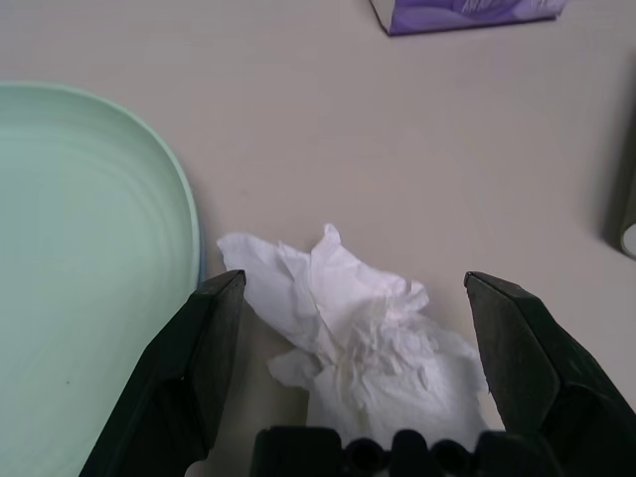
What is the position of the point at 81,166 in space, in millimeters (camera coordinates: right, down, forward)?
(-109, -35, 177)

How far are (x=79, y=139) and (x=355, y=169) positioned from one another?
130 millimetres

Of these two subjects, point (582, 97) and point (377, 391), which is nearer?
point (377, 391)

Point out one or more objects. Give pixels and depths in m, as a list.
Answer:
- crumpled white tissue (353, 342): 0.124 m
- pale green plate (89, 268): 0.158 m

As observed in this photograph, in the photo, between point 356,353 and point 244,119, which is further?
point 244,119

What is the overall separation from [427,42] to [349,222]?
146 mm

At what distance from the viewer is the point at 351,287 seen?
0.460 feet

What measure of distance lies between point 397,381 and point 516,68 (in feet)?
0.703

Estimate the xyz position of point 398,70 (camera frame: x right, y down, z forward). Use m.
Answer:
(0.048, -0.103, 0.232)

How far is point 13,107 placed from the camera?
0.171 meters

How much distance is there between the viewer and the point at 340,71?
0.231 m

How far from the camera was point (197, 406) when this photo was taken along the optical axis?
0.078 meters

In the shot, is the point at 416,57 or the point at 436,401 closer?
the point at 436,401

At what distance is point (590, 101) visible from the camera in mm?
223

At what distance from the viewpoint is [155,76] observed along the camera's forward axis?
0.227 m

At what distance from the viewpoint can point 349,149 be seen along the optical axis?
7.92 inches

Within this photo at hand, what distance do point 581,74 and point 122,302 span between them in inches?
11.04

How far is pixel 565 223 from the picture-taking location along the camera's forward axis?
7.15 inches
